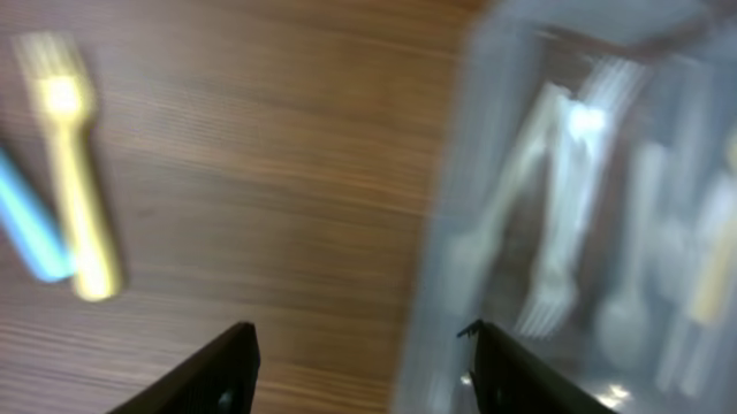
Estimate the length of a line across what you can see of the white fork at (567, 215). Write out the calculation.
True size ≈ 20.7 cm
Edges: (531, 336), (616, 59)
Apparent size = sqrt((616 - 531)^2 + (336 - 59)^2) = 290 px
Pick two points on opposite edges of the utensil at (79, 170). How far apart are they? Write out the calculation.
True size ≈ 16.5 cm
Edges: (45, 33), (110, 295)
Apparent size = sqrt((110 - 45)^2 + (295 - 33)^2) = 270 px
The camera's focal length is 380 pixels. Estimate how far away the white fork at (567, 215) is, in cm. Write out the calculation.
Distance from the camera = focal length * true size / apparent size = 380 * 20.7 / 290 = 27.1 cm
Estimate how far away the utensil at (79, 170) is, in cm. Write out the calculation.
Distance from the camera = focal length * true size / apparent size = 380 * 16.5 / 270 = 23.2 cm
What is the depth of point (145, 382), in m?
0.25
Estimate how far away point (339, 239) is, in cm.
25.3
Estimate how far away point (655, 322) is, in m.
0.28
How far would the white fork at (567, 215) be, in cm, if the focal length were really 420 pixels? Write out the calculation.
Distance from the camera = focal length * true size / apparent size = 420 * 20.7 / 290 = 30.0 cm
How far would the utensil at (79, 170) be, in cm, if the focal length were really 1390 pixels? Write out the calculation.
Distance from the camera = focal length * true size / apparent size = 1390 * 16.5 / 270 = 84.9 cm
